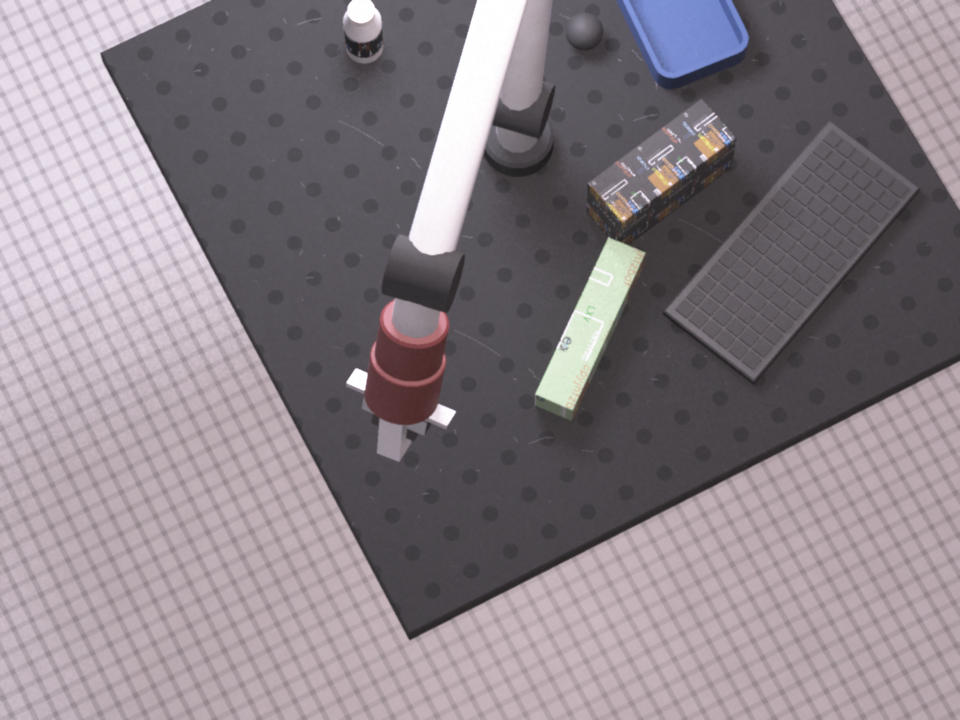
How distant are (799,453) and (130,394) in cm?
89.2

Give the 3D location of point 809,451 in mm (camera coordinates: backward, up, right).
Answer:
(-4656, -121, 436)

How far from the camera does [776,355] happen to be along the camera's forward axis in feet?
12.844

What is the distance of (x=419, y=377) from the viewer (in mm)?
3578

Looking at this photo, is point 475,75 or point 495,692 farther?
point 495,692

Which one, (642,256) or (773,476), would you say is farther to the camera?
(773,476)

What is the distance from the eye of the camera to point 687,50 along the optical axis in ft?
13.271

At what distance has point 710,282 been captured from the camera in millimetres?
3939

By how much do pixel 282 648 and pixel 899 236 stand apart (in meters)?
1.077

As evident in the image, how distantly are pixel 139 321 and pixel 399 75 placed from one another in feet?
2.691

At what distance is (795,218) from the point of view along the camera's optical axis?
13.011ft

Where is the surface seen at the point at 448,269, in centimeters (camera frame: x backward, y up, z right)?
(-347.9, 8.9, -3.1)

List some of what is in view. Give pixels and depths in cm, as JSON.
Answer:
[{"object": "keyboard", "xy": [791, 252], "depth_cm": 394.9}]

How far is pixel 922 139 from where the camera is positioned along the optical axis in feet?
15.743

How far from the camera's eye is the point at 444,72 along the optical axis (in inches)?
159.13

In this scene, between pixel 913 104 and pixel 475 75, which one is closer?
pixel 475 75

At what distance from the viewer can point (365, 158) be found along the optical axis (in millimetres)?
4008

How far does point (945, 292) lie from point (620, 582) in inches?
32.26
